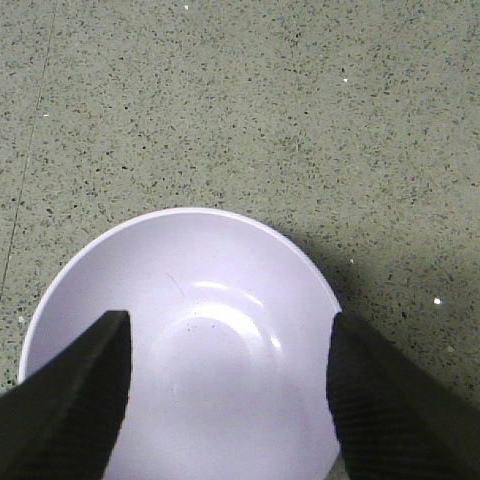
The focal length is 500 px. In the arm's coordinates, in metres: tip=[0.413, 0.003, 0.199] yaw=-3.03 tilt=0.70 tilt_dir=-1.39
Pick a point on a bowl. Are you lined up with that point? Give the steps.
Bowl: at (232, 309)
Spot straight below the gripper: (242, 370)
Gap right in the image ≈ -0.005 m
Gap up in the image ≈ 0.029 m
Image right, in the arm's axes = (cos(yaw), sin(yaw)) = (cos(-3.03), sin(-3.03)) = (-0.994, -0.111)
Image up, in the arm's axes = (-sin(yaw), cos(yaw)) = (0.111, -0.994)
Move = gap right · image right + gap up · image up = -0.005 · (-0.994, -0.111) + 0.029 · (0.111, -0.994) = (0.008, -0.028) m
Goal = tip + move = (0.413, 0.003) + (0.008, -0.028) = (0.421, -0.025) m
Distance to move = √(0.008² + (-0.028)²) = 0.029 m
Lined up (within 0.02 m)? 0.029 ≥ 0.02, so no
